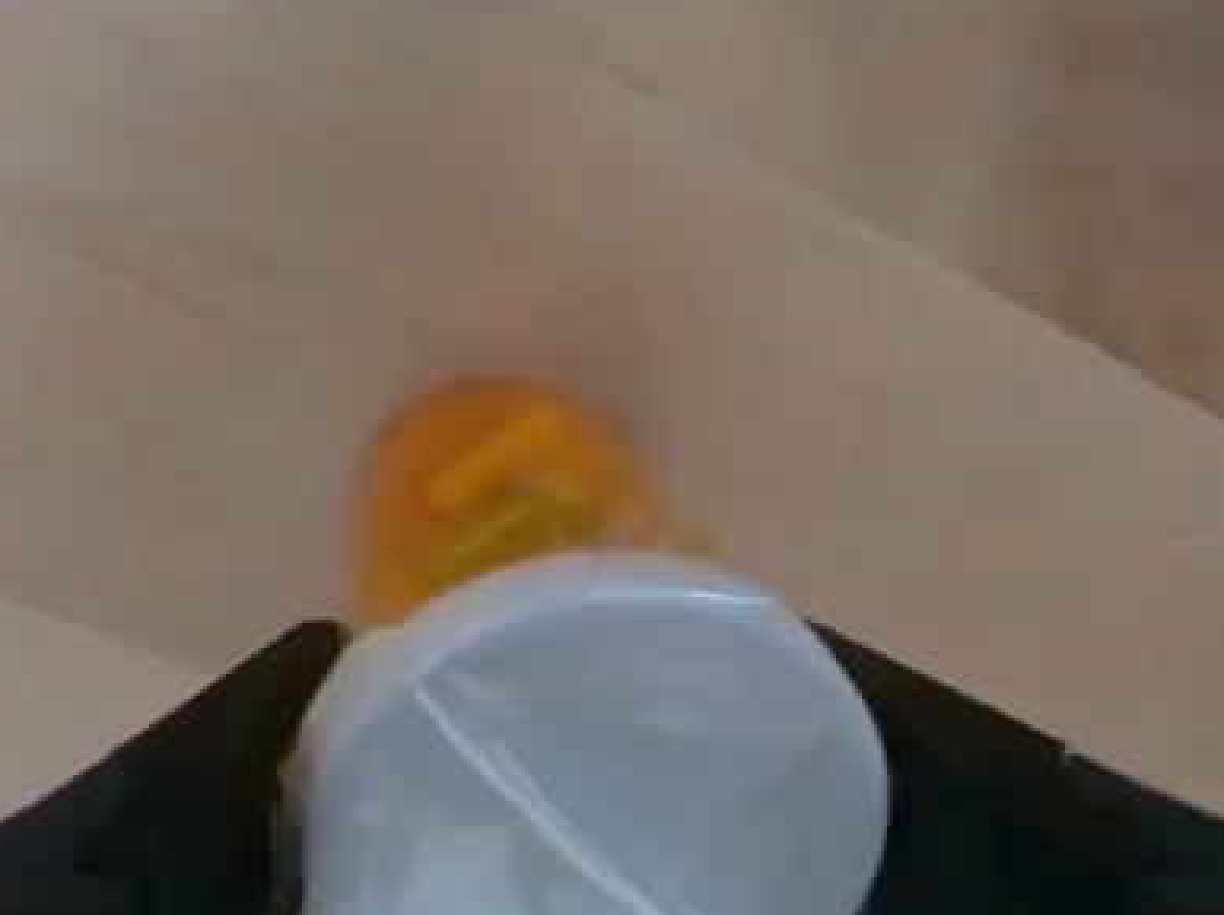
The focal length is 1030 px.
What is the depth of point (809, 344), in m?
0.134
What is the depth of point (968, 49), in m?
0.121
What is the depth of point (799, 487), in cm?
14.1
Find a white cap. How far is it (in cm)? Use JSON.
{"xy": [596, 783], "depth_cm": 7.5}
